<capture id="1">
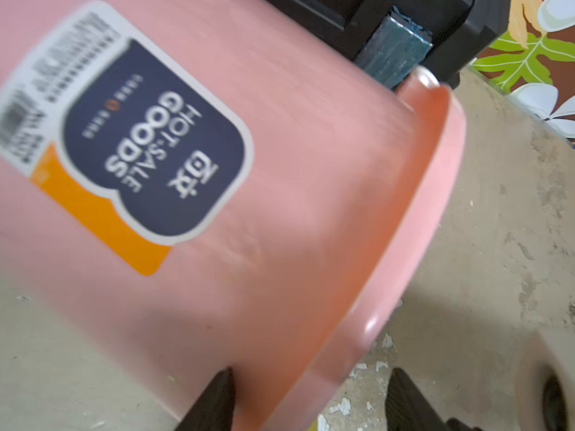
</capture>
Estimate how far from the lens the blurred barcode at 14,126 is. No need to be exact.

About 4 inches from the camera.

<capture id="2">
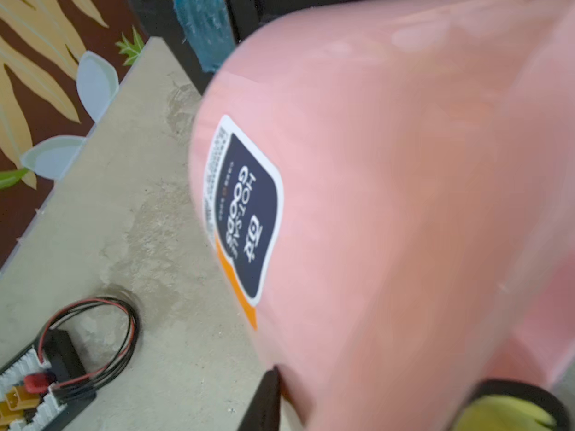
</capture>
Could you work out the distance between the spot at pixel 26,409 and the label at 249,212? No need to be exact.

I'd say 11 inches.

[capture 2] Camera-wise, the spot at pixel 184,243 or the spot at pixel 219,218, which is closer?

Going with the spot at pixel 219,218.

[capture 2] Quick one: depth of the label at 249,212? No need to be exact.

Approximately 4 inches.

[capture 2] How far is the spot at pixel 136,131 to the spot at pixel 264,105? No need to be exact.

Looks like 13 inches.

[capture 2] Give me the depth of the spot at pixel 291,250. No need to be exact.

Roughly 3 inches.

